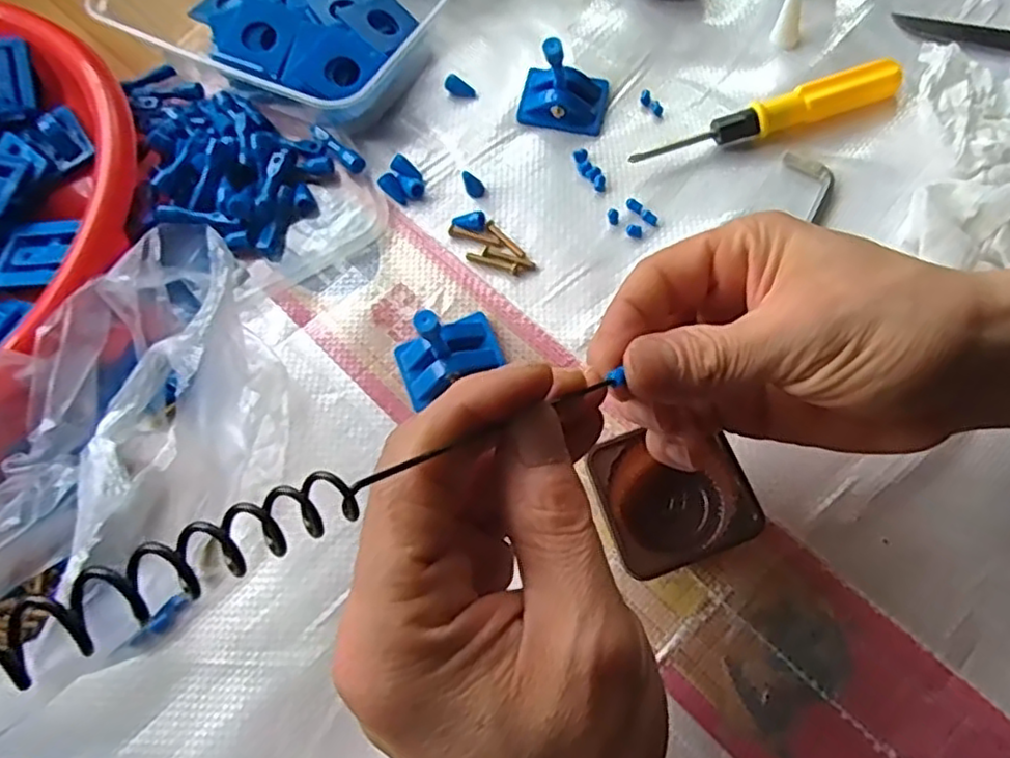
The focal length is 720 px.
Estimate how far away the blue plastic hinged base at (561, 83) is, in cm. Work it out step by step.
Edges: (556, 37), (530, 127)
Actual span across the line of sight ≈ 4.7 cm
Span in the image = sqrt((556 - 530)^2 + (127 - 37)^2) = 94 px
Depth = focal length * actual span / span in the image = 720 * 4.7 / 94 = 36.0 cm
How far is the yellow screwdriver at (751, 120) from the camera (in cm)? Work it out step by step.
Edges: (629, 161), (902, 76)
Actual span across the line of sight ≈ 14.4 cm
Span in the image = sqrt((902 - 629)^2 + (161 - 76)^2) = 286 px
Depth = focal length * actual span / span in the image = 720 * 14.4 / 286 = 36.3 cm
